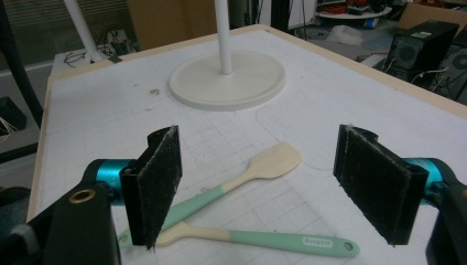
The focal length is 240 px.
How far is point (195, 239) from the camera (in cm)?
21.2
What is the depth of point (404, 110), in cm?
33.4
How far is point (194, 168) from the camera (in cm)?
27.6
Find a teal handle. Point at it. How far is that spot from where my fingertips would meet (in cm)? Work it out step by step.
Where the fingertips would meet: at (252, 146), depth ≈ 11.2 cm
Teal handle: at (323, 245), depth ≈ 19.3 cm
Forward = object depth − fingertip depth = 19.3 − 11.2 = 8.1 cm
Right of the fingertips ≈ 6.4 cm
Down from the fingertips ≈ 8.5 cm
Straight-line distance = √(forward² + right² + down²) = √(8.1² + 6.4² + 8.5²) = 13.4 cm
